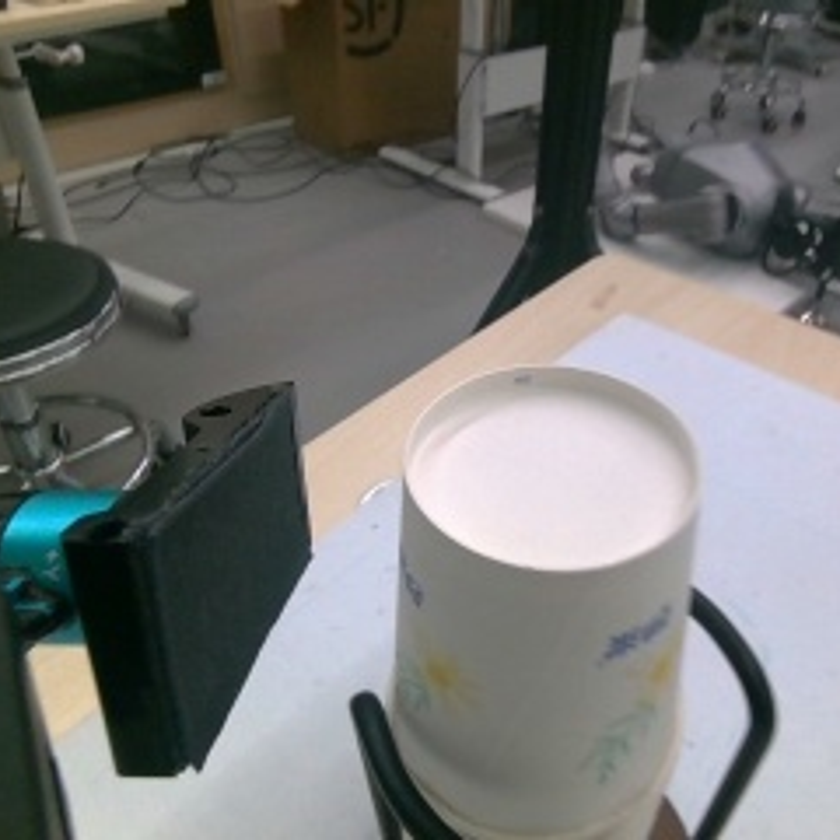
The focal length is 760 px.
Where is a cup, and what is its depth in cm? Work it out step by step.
Location: (551, 460)
Endpoints: (400, 593), (683, 613)
Size in pixels = √((683 - 400)² + (613 - 593)²) = 284 px
Actual size ≈ 5.3 cm
Depth = focal length · actual size / size in pixels = 760 · 5.3 / 284 = 14.2 cm
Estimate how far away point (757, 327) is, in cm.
57.9
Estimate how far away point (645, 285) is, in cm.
62.1
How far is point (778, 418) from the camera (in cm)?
47.0
